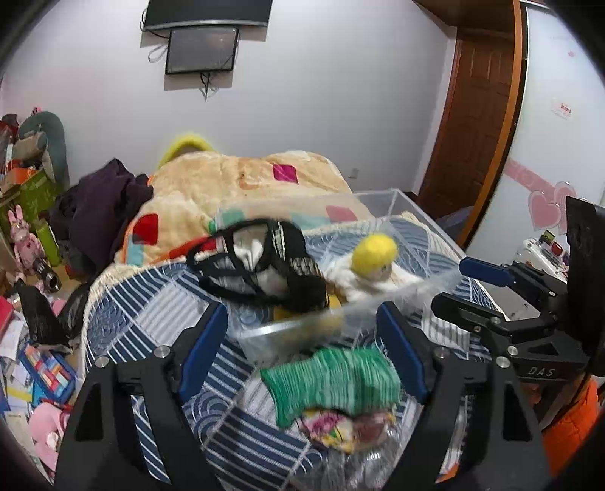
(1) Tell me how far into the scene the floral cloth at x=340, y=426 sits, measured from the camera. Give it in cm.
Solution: That's 12.3 cm.
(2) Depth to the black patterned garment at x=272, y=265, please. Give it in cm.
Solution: 16.5 cm or so.
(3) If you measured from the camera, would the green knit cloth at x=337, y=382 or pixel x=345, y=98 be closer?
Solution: The green knit cloth at x=337, y=382 sits closer.
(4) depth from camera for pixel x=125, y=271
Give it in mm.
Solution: 268 mm.
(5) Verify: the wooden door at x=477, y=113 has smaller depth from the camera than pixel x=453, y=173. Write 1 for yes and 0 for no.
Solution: 1
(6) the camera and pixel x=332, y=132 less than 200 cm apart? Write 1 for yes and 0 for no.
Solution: 1
